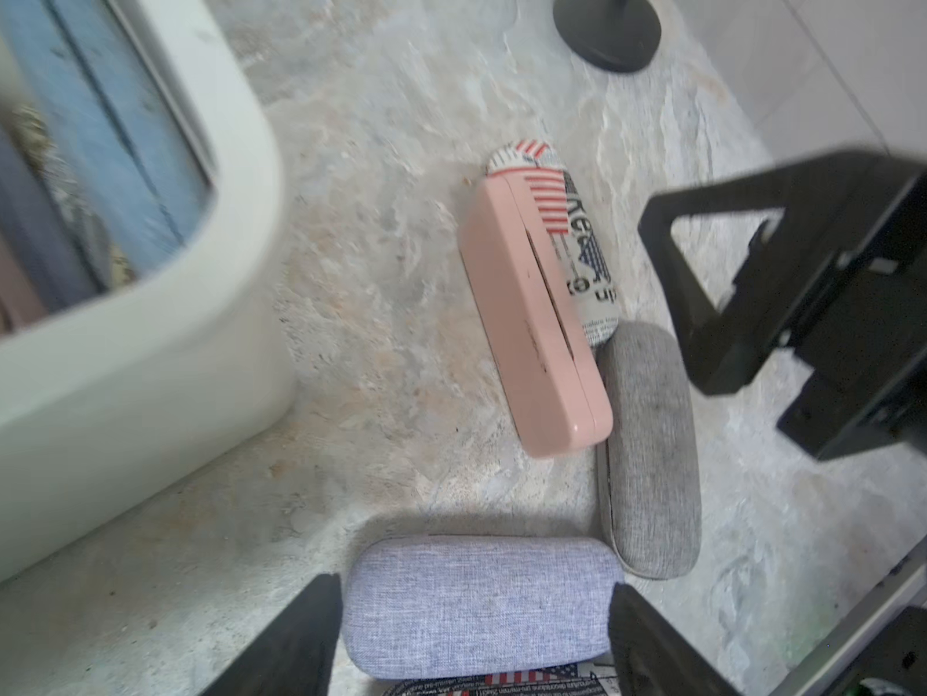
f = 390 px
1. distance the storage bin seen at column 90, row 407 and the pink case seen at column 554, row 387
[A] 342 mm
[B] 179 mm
B
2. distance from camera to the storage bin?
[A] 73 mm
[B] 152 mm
A
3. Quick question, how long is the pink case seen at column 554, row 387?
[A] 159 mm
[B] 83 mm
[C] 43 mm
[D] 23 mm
A
